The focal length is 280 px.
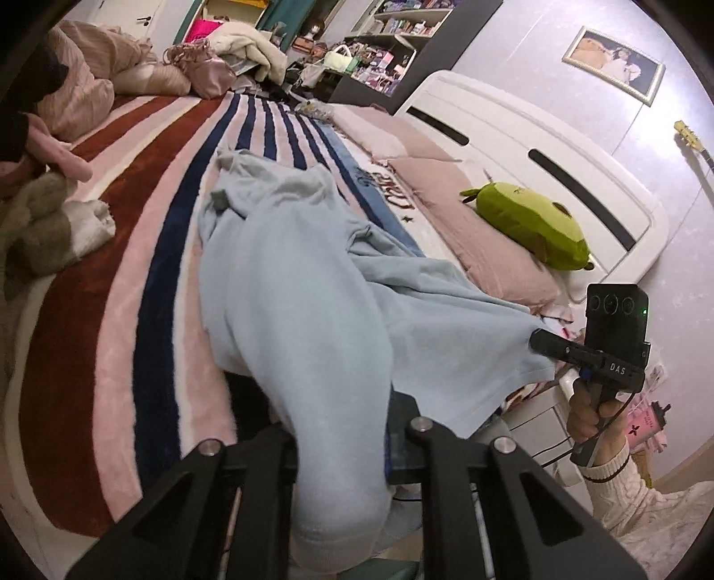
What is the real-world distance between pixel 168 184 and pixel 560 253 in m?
0.84

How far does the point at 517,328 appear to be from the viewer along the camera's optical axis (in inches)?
8.31

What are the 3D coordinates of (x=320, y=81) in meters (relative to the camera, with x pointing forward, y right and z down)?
(1.374, -0.236, -1.473)

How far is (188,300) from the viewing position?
0.20m

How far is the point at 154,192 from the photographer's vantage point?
0.27m

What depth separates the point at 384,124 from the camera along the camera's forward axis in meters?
1.09

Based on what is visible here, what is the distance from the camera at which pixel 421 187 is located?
755 mm

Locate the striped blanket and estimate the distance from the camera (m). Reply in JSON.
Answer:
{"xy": [134, 267], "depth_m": 0.192}

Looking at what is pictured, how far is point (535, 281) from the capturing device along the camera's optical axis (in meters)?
0.55

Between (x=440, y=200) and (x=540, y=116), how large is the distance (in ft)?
2.38

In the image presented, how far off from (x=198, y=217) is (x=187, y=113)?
0.56m

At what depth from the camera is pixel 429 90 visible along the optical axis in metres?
1.20

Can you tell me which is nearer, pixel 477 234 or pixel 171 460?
pixel 171 460

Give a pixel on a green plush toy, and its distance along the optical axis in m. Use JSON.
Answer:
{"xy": [531, 223], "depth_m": 0.585}

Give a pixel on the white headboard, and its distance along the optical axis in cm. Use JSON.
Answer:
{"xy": [535, 147], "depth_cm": 77.8}

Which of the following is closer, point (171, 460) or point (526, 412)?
point (171, 460)

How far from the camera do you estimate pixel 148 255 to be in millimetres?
210

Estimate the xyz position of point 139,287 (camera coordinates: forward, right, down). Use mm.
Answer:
(184, -189, -12)

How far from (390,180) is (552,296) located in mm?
583

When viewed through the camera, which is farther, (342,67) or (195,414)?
(342,67)

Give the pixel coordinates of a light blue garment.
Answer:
(290, 276)
